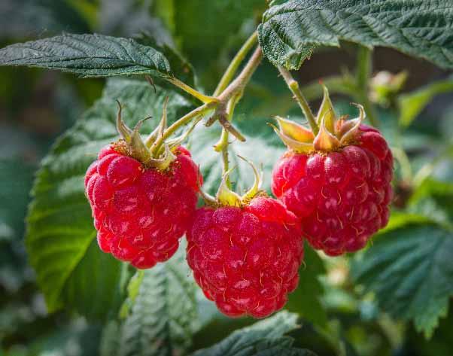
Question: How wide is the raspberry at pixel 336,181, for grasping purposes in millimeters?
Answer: 20 millimetres.

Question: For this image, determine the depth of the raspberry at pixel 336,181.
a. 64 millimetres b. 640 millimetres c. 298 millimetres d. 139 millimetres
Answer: d

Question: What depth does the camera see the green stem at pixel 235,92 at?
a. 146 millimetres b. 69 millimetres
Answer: a

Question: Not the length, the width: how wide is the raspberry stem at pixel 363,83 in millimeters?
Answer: 3 millimetres.

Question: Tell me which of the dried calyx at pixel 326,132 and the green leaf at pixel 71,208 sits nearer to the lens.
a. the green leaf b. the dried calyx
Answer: b

